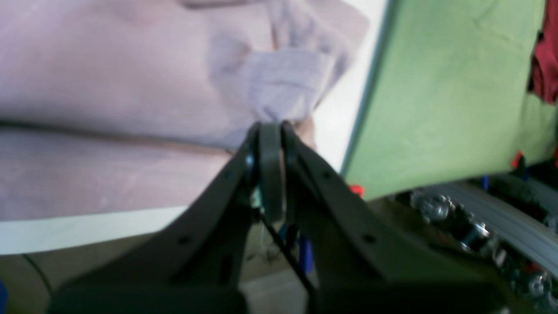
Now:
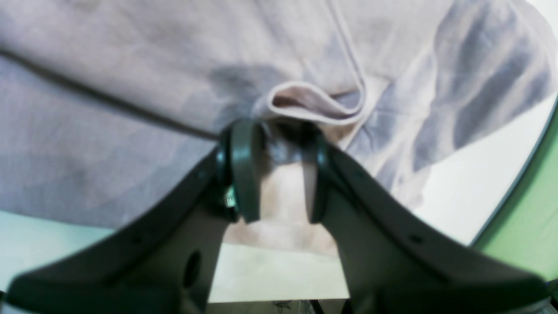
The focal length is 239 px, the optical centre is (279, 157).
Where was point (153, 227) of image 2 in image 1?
on the gripper
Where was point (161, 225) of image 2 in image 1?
on the gripper
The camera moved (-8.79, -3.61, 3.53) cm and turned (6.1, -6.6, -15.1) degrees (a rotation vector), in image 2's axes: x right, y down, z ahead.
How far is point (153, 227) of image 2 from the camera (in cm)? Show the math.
Same point in image 1: it moves with the camera, so can't triangulate
Depth by eye ≈ 6.1 cm
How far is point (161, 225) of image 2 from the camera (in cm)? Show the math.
Same point in image 1: it moves with the camera, so can't triangulate
Depth by eye ≈ 6.2 cm
